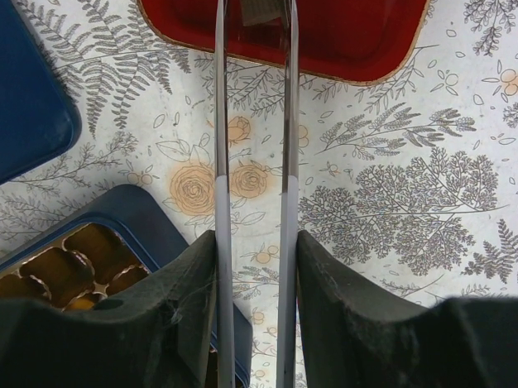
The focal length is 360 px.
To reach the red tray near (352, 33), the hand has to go right.
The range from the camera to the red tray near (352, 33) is 9.0 in.
